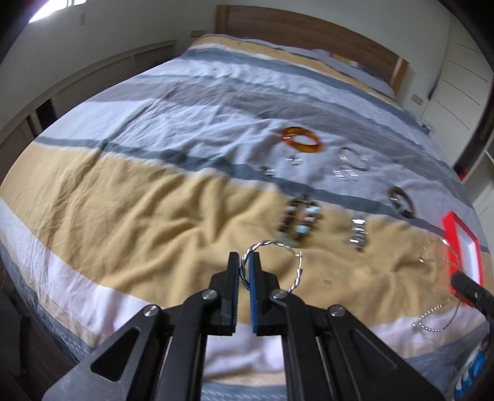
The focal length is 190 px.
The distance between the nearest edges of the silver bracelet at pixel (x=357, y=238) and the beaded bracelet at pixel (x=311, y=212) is 2.1 inches.
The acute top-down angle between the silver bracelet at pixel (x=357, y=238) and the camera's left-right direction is 64°.
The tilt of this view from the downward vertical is 39°.
